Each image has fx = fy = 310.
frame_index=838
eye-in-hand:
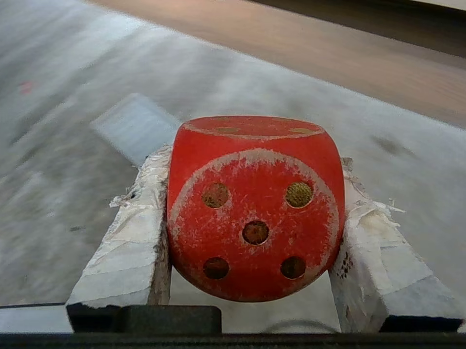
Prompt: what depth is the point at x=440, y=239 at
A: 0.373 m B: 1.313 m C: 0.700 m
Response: C

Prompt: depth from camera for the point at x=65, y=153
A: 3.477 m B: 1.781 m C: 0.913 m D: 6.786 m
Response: C

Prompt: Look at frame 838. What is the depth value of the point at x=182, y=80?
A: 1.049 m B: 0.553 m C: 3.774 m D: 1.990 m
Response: A

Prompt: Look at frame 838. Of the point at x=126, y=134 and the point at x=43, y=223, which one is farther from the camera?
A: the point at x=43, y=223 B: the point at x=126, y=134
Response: B

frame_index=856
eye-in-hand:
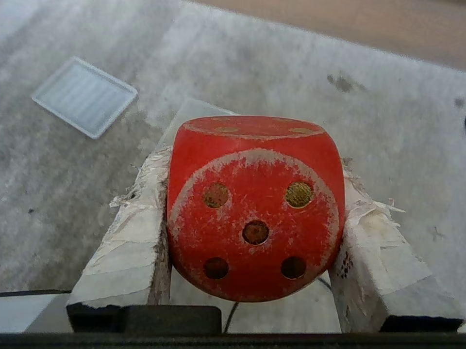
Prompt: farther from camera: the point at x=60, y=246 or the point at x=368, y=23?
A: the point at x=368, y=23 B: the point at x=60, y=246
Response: A

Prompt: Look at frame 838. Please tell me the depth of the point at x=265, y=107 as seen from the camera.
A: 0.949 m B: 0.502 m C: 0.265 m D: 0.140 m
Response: A

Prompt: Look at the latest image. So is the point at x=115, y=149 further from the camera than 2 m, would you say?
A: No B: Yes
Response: A

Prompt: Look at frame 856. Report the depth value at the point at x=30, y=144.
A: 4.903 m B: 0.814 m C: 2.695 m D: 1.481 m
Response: B

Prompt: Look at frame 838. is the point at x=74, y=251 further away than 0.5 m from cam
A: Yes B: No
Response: A

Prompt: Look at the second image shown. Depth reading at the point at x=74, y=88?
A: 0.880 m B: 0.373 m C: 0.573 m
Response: A

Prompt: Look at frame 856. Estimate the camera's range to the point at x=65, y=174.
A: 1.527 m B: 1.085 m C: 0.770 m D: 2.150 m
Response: C

